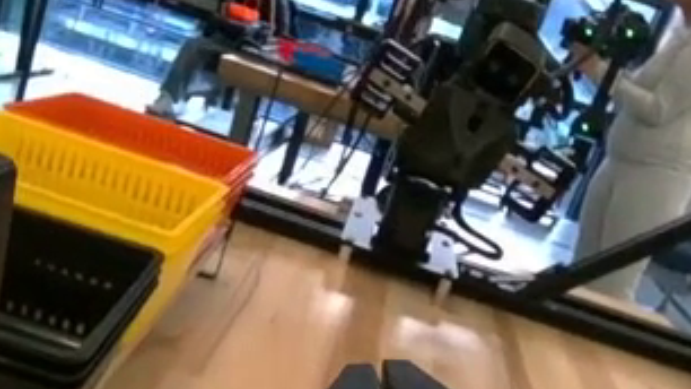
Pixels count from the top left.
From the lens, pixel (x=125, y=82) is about 402.7 cm away.
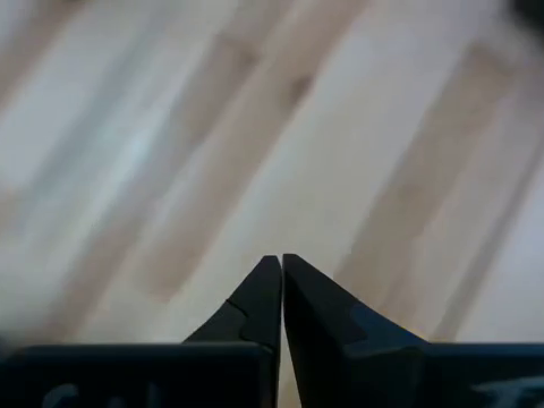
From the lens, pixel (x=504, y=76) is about 31.6 cm away.
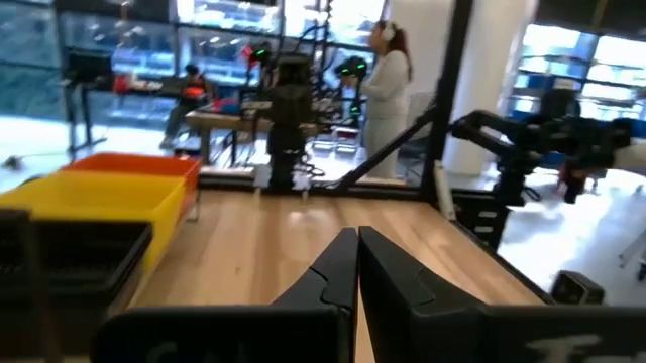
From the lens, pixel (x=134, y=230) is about 30.8 cm away.
